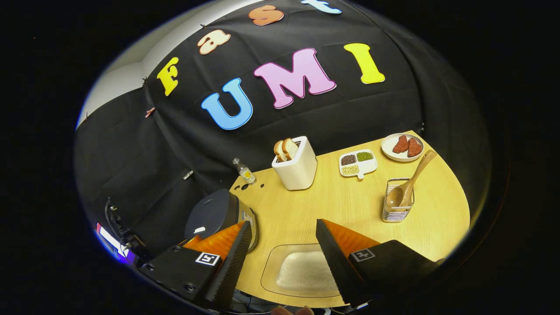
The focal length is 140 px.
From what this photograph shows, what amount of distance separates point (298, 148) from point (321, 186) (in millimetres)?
199

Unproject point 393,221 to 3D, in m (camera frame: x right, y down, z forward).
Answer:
(0.295, 0.180, 0.250)

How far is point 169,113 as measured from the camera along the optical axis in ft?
2.29

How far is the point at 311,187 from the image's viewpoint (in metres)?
0.57

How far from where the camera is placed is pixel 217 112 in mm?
773

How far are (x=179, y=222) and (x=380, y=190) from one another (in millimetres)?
1631

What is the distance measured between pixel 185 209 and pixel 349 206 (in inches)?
52.49

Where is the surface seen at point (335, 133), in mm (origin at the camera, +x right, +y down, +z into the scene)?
(308, -181, 752)

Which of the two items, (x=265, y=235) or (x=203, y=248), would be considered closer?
(x=203, y=248)

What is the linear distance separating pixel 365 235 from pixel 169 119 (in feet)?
4.08

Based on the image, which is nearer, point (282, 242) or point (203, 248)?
point (203, 248)

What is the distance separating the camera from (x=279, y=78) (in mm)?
615

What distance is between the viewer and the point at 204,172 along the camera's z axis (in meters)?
0.98

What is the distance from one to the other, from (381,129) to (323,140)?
383mm

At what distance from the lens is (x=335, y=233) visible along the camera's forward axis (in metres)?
0.11

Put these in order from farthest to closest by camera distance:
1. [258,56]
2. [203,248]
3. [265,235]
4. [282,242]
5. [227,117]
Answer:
[227,117] > [258,56] > [265,235] > [282,242] > [203,248]

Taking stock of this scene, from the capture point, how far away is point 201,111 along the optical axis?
30.30 inches

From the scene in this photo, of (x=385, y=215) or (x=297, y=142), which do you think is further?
(x=297, y=142)

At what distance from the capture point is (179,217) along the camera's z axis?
3.371 feet

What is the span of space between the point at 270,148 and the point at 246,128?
0.691ft

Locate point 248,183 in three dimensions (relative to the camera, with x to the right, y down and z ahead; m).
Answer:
(-0.199, 0.158, 0.834)

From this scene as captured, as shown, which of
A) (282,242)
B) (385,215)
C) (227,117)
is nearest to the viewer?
(385,215)

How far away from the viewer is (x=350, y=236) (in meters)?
0.10
